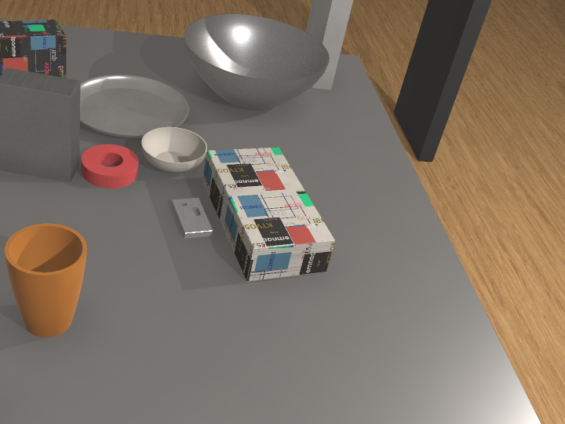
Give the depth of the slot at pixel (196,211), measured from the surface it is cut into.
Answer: Approx. 0.6 centimetres.
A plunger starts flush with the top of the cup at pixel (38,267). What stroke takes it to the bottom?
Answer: Approx. 9.0 centimetres.
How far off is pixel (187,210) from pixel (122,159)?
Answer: Approx. 11.9 centimetres.
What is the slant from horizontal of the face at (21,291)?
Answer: Approx. 83°.
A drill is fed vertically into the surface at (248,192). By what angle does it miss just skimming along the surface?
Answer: Approx. 90°.
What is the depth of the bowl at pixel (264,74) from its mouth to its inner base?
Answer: Approx. 8.3 centimetres.
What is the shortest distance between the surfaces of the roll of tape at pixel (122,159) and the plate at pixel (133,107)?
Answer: Approx. 2.9 centimetres.
